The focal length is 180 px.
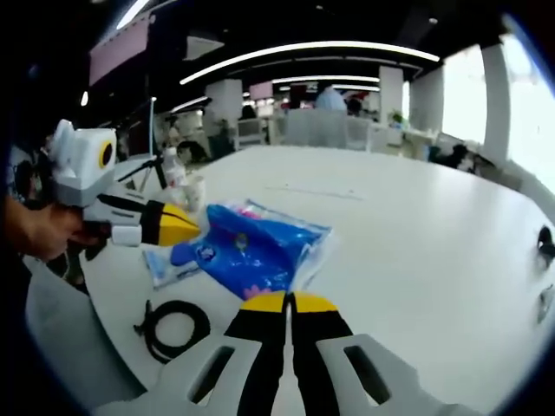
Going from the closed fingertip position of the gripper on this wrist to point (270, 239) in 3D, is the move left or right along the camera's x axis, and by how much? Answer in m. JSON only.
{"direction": "left", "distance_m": 0.025}

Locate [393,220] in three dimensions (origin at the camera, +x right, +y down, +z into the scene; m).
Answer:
(0.248, 0.022, 0.373)

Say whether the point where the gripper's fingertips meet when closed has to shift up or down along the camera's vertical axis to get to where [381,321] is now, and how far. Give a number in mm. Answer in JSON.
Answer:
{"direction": "down", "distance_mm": 89}

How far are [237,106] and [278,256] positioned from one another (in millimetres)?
5904

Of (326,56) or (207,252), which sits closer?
(207,252)

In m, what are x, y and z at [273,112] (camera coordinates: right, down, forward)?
(-0.242, -1.960, 3.261)

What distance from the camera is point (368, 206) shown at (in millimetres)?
432

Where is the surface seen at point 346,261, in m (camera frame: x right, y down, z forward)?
(0.101, 0.084, 0.288)

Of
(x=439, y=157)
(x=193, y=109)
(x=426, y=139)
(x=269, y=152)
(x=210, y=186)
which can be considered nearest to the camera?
(x=210, y=186)

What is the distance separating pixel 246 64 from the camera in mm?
4088

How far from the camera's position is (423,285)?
21.5 cm

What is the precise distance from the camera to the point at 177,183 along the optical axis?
0.466m

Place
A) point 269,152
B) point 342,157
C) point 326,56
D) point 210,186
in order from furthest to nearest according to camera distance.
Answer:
point 326,56 > point 269,152 > point 342,157 > point 210,186

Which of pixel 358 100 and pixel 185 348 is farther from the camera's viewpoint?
pixel 358 100

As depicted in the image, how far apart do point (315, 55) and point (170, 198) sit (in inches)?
213.77

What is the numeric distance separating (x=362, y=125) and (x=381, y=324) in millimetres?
2167

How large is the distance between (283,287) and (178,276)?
0.763 feet

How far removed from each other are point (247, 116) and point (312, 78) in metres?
3.607

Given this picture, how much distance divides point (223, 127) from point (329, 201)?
3.523 meters

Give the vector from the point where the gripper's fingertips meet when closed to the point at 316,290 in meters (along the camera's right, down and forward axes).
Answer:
(0.033, 0.059, 0.117)

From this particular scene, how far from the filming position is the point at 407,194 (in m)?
0.476

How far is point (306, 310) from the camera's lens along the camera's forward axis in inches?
3.27

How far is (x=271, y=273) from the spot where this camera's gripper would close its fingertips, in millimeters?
30

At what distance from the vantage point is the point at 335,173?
63.5 centimetres

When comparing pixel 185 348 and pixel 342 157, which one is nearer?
pixel 185 348

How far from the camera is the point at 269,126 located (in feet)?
11.389

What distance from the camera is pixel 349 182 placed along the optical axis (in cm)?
56.4
